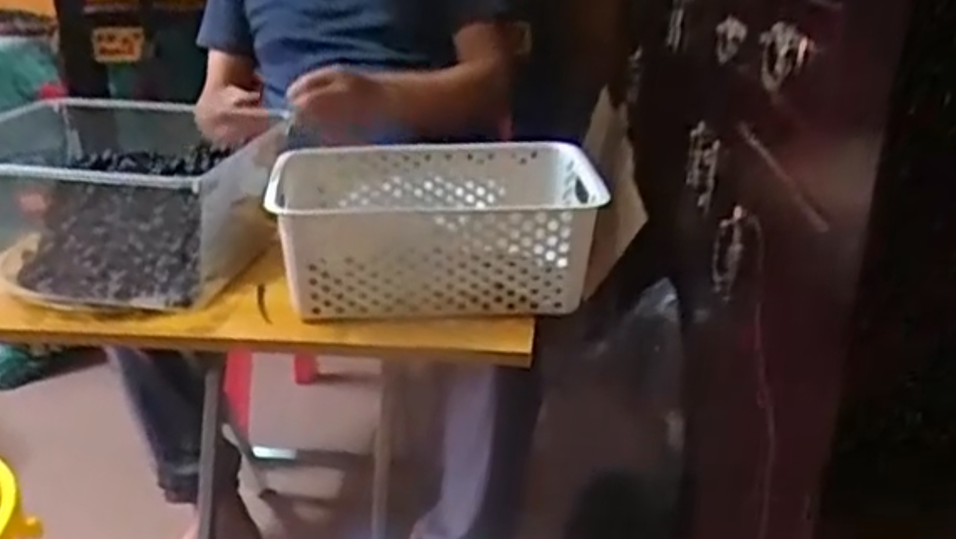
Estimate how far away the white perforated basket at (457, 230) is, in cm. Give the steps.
Opposite edges: (263, 206), (610, 200)
Physical span: about 34.6 cm
Span in pixels = sqrt((610 - 263)^2 + (206 - 200)^2) = 347 px
Focal length: about 1000 px
Depth = focal length * physical span / span in pixels = 1000 * 34.6 / 347 = 99.7 cm
